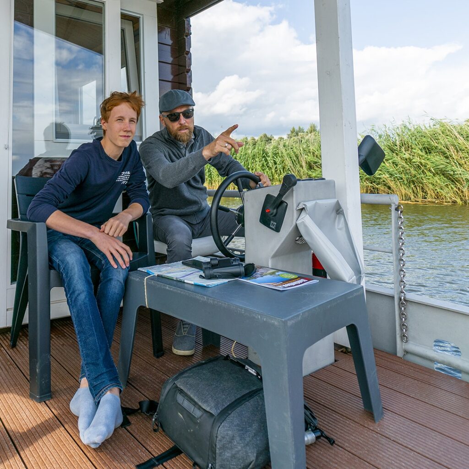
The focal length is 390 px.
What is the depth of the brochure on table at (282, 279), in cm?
130.6
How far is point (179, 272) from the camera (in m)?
1.428
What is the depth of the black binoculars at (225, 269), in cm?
136.9
